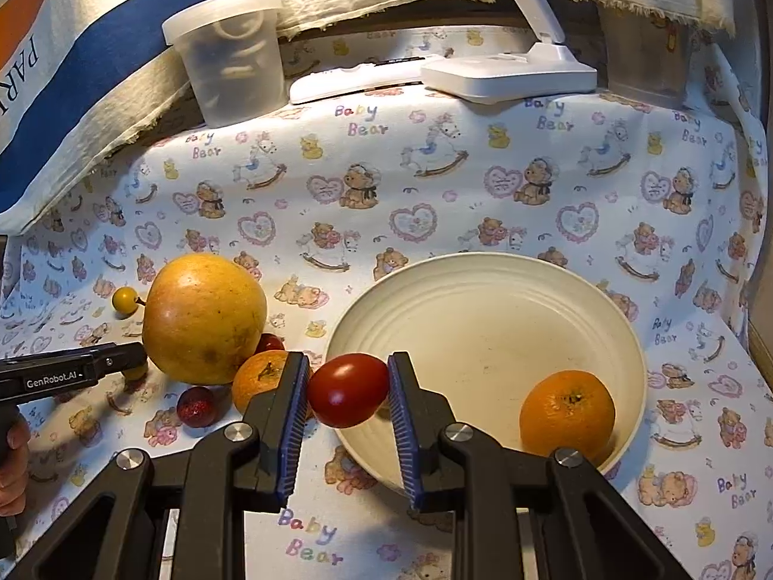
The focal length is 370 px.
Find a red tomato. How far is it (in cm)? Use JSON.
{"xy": [351, 389], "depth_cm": 11.3}
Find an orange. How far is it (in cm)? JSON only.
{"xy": [567, 412], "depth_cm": 13.3}
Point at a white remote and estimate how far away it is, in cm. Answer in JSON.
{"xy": [354, 75], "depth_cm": 27.1}
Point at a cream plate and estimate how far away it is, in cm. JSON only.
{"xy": [491, 277], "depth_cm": 26.0}
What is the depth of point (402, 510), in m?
0.15
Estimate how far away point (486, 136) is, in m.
0.22
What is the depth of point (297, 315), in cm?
29.0
